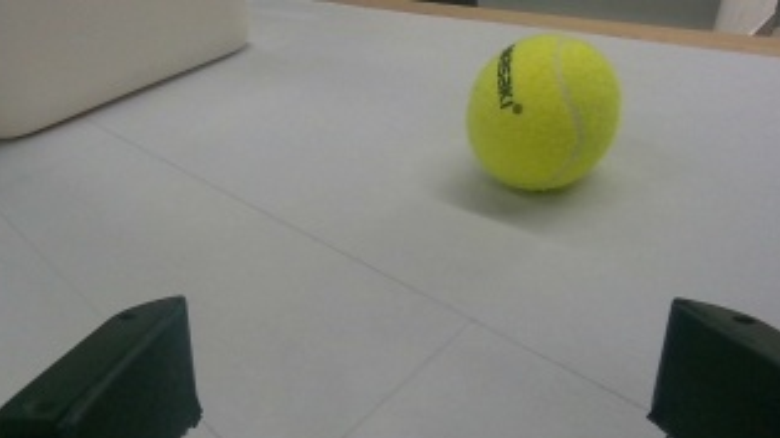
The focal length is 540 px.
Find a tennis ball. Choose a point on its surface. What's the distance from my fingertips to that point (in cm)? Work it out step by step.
Where the fingertips would meet: at (415, 328), depth ≈ 11.2 cm
Tennis ball: at (546, 92), depth ≈ 21.3 cm
Ahead = object depth - fingertip depth = 21.3 - 11.2 = 10.1 cm
Right of the fingertips ≈ 6.0 cm
Down from the fingertips ≈ -8.8 cm
Distance = √(ahead² + right² + down²) = √(10.1² + 6.0² + (-8.8)²) = 14.7 cm
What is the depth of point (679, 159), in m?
0.26
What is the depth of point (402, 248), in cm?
23.8
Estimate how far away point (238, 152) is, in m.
0.33
